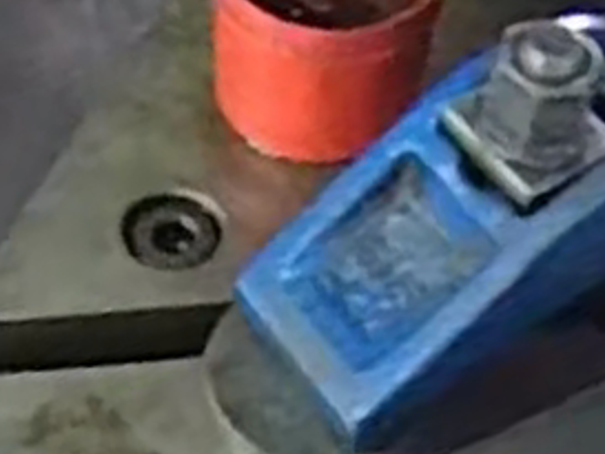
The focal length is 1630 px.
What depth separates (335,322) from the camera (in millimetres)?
492

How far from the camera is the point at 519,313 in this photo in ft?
1.541

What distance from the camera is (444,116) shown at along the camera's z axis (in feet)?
1.607

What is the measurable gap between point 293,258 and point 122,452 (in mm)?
79

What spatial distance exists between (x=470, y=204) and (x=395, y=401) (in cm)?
6.2

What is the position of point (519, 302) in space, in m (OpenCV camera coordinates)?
(0.062, 0.022, 0.467)

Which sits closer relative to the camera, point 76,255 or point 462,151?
point 462,151

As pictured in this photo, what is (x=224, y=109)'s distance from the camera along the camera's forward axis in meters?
0.592

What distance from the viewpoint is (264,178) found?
1.915 feet

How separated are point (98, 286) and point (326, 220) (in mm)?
89

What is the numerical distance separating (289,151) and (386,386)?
0.432 feet

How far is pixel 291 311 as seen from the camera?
1.634 ft

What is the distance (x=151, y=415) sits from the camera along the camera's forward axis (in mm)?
516

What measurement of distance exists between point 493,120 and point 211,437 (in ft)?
0.441

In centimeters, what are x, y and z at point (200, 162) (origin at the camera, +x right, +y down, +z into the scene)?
(-3.7, -2.3, 58.7)

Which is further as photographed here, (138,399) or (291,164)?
(291,164)

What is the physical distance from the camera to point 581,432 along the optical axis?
1.670 ft

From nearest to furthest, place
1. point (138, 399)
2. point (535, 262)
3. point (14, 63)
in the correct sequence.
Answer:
point (535, 262) < point (138, 399) < point (14, 63)

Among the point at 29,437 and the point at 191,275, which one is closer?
the point at 29,437

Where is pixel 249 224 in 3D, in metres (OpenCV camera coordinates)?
(-0.019, -0.001, 0.574)

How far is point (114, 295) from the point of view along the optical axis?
0.544 meters

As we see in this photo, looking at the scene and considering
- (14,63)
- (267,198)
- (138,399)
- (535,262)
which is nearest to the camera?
(535,262)

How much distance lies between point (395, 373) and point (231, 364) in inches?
2.19
